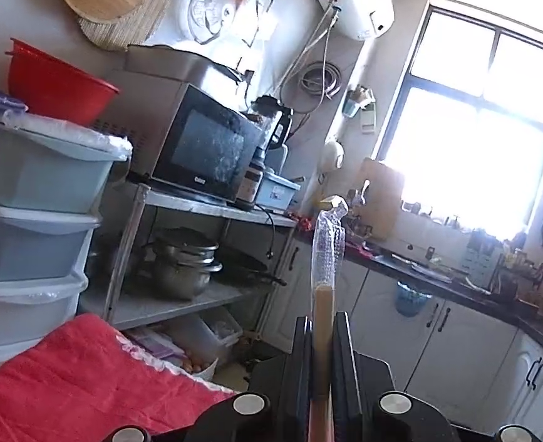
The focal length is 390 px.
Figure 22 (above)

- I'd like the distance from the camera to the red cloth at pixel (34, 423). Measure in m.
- About 0.30 m.
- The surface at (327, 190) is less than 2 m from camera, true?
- No.
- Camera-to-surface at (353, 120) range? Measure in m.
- About 2.45 m.
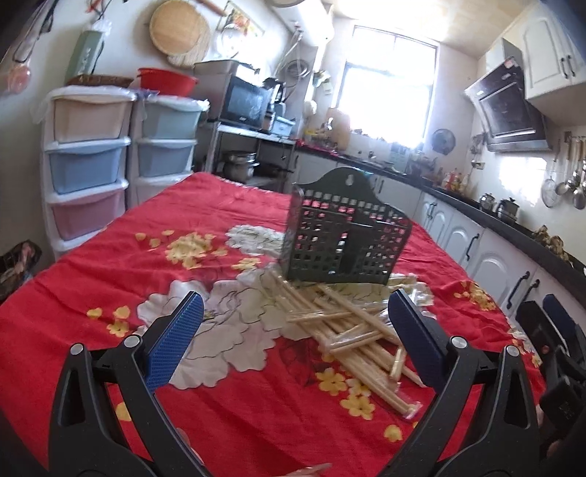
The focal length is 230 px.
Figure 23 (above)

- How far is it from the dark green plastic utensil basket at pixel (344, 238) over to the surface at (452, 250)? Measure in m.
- About 0.98 m.
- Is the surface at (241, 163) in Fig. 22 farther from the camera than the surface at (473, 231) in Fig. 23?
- Yes.
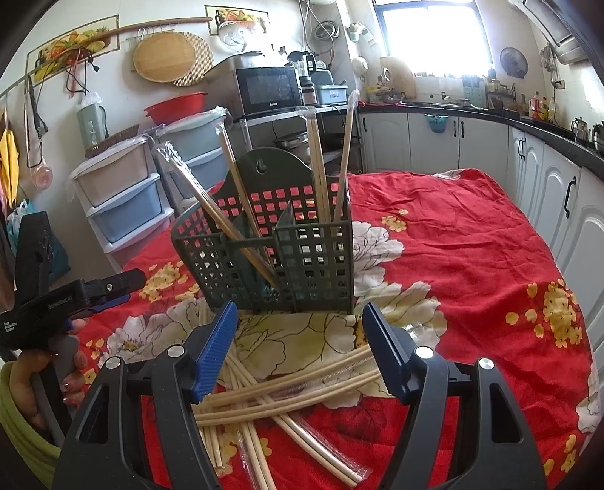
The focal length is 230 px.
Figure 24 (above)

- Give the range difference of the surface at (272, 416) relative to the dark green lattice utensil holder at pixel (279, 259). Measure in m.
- About -0.06 m.
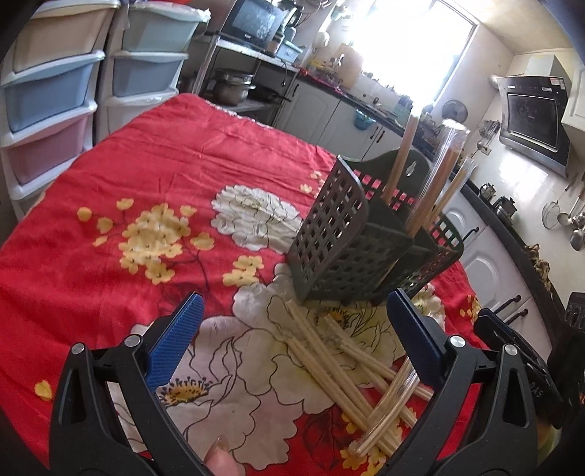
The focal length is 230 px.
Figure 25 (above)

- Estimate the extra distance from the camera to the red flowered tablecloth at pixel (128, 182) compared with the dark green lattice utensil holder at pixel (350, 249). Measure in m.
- About 0.04 m.
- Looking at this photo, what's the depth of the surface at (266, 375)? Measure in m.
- About 0.14 m.
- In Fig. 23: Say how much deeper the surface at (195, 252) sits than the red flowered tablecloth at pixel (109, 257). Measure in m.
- About 0.08 m.
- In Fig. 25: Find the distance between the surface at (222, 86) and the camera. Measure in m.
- About 1.00 m.
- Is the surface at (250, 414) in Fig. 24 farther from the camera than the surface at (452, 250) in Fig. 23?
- No.
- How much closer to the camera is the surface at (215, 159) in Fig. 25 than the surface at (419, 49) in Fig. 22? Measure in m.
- 2.17 m.
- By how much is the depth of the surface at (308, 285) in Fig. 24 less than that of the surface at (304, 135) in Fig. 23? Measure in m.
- 2.16 m.
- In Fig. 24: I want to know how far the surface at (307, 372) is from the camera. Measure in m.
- About 0.17 m.
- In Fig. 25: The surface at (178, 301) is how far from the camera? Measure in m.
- About 0.15 m.
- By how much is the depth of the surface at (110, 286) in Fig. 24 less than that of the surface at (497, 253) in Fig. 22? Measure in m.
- 1.93 m.
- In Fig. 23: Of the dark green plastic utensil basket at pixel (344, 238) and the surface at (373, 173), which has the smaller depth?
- The dark green plastic utensil basket at pixel (344, 238).
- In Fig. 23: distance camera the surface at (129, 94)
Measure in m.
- About 0.49 m.
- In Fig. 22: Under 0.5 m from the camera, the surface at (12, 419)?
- Yes.
